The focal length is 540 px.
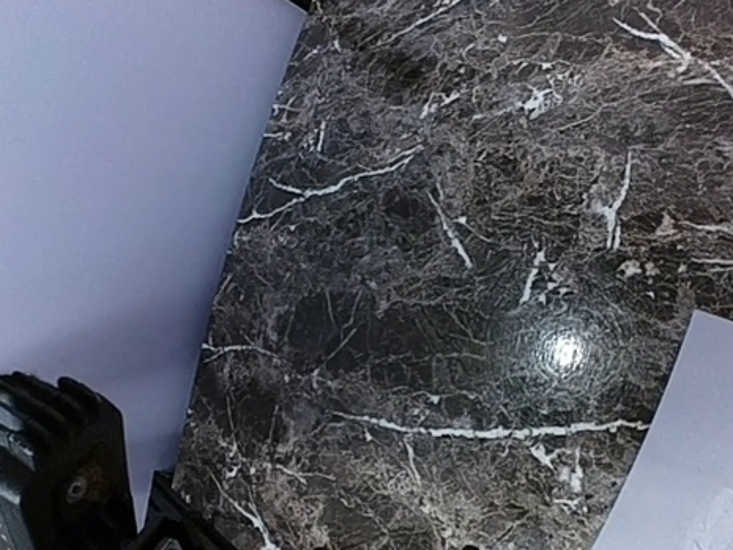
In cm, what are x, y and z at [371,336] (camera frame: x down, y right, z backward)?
(5.2, 0.4, -45.2)

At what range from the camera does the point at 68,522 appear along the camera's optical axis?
9.9cm

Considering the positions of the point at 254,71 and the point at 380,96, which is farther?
the point at 254,71

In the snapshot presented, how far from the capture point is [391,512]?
38.6cm

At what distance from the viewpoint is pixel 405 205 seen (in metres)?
0.464

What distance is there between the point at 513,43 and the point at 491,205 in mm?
155

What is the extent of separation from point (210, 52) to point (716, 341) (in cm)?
67.0

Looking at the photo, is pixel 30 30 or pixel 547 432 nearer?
pixel 547 432

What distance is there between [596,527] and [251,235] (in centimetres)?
48.8

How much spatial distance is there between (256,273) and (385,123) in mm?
222

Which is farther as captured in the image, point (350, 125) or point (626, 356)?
point (350, 125)

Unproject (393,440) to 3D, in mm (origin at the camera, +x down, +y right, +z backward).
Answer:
(128, 20, -405)

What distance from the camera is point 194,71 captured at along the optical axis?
658 mm

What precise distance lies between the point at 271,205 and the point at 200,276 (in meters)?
0.151

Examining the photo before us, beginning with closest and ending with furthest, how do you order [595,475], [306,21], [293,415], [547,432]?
1. [595,475]
2. [547,432]
3. [293,415]
4. [306,21]

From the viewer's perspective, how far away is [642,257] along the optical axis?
307mm

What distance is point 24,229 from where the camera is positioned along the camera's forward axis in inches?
20.81

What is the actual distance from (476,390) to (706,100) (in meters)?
0.257

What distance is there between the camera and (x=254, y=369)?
0.557 m

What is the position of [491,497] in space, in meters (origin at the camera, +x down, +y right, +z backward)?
(0.148, 0.083, -0.334)

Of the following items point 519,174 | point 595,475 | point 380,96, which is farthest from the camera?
point 380,96

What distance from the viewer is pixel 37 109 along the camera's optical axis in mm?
524

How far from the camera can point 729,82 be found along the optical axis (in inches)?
11.27
